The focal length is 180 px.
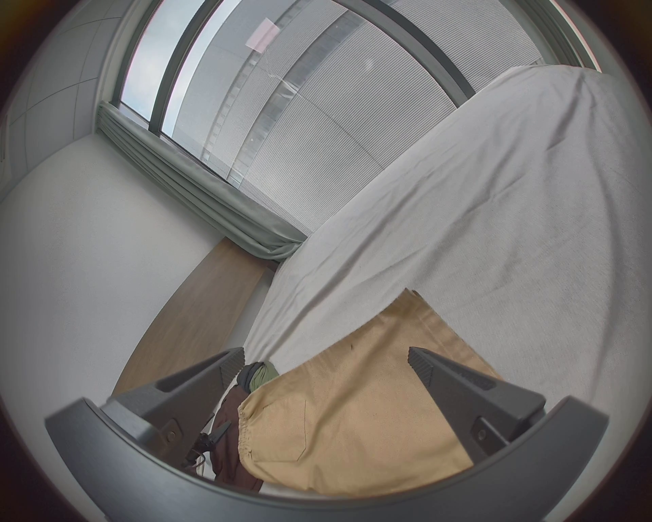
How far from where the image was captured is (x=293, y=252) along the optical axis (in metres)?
1.233

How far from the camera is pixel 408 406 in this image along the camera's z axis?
0.158 m

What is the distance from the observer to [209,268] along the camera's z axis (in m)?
1.003

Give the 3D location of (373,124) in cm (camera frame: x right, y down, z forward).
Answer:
(25.7, -73.9, 79.0)

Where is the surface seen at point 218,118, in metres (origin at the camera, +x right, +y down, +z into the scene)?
(-0.709, -0.950, 0.851)

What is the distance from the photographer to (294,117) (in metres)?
0.826

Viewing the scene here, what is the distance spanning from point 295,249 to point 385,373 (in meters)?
1.090

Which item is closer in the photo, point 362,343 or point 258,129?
point 362,343

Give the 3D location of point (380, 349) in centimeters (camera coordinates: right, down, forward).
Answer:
(8.2, 13.1, 23.9)

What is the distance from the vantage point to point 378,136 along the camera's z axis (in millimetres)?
823

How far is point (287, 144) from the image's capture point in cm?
93.4

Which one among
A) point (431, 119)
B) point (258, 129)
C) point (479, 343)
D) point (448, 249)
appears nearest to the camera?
point (479, 343)

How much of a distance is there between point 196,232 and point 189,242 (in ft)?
0.336

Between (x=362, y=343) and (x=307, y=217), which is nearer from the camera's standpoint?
(x=362, y=343)

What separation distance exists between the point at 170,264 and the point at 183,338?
1.547 feet

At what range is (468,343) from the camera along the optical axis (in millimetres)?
154

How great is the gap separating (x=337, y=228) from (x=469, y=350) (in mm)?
703

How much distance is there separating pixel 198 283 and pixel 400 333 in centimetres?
110.5

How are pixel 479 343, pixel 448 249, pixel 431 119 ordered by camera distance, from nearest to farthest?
pixel 479 343
pixel 448 249
pixel 431 119

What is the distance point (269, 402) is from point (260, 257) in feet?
3.389

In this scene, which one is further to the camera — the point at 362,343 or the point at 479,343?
the point at 362,343

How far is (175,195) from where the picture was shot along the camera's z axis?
99.7 cm

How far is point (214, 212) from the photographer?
1.065 metres
